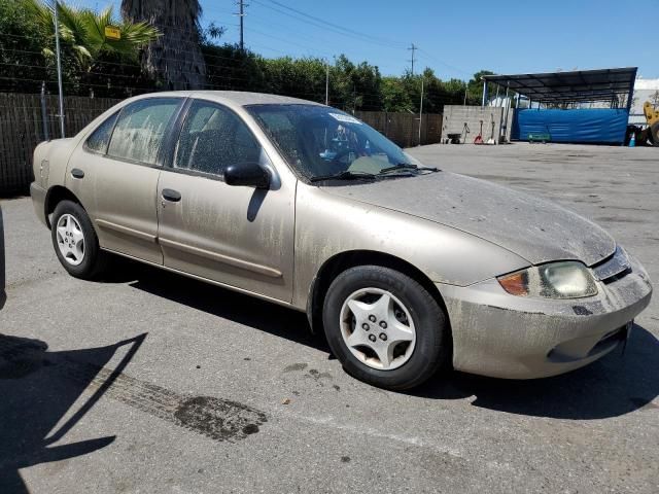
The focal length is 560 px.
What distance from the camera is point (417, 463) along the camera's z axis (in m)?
2.51

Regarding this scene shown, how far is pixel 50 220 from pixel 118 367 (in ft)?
7.72

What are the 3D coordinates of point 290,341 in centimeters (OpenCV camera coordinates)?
(-26, 64, 381)

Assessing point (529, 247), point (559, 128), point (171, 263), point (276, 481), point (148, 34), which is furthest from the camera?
point (559, 128)

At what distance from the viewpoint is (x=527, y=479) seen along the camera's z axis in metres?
2.41

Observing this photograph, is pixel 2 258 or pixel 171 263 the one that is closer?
pixel 2 258

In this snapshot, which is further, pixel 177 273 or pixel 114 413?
pixel 177 273

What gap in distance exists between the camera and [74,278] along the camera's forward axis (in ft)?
16.3

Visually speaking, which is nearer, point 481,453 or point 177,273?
point 481,453

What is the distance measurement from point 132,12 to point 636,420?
12.8 m

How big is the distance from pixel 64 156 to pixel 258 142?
2164 millimetres

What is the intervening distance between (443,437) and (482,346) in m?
0.49

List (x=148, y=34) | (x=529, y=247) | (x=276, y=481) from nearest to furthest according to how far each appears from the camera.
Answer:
(x=276, y=481) < (x=529, y=247) < (x=148, y=34)

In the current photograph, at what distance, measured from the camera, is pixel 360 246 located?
306 cm

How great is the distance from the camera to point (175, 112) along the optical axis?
4.14 m

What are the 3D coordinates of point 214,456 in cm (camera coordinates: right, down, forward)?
(-52, 95, 254)

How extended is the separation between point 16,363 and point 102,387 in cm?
69

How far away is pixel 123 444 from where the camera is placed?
8.58 ft

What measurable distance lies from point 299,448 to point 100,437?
3.11 ft

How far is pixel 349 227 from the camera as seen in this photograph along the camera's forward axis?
10.2 ft

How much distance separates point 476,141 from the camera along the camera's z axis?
36656 millimetres

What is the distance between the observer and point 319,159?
12.0ft

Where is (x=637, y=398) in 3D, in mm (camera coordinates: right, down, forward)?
(1717, 845, 3113)
